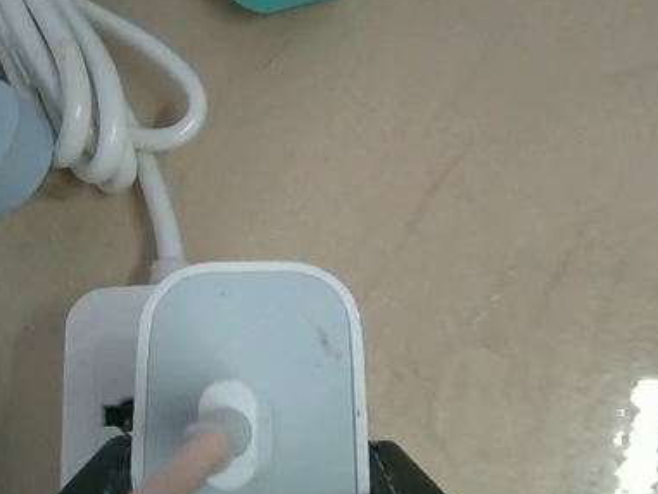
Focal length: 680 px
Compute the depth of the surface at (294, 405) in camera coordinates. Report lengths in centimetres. 7.9 centimetres
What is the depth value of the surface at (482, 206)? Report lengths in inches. 8.5 inches
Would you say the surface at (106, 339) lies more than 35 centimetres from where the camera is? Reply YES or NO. NO
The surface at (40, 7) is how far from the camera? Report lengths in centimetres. 18.6 centimetres
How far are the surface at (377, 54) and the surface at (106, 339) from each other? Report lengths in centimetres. 13.6 centimetres
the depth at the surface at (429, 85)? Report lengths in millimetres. 231 millimetres
